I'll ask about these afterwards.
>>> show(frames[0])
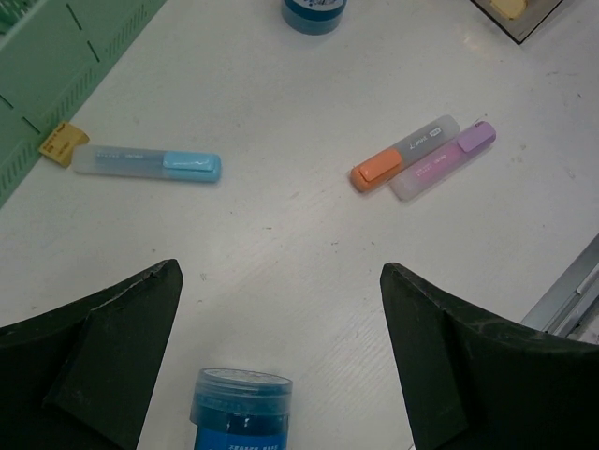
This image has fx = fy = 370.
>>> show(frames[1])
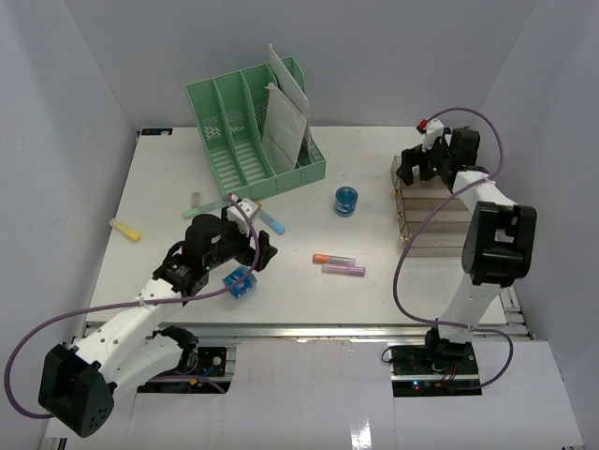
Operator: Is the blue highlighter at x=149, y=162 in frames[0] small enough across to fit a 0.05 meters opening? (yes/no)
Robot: yes
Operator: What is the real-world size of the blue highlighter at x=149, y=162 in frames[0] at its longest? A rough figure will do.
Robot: 0.12 meters
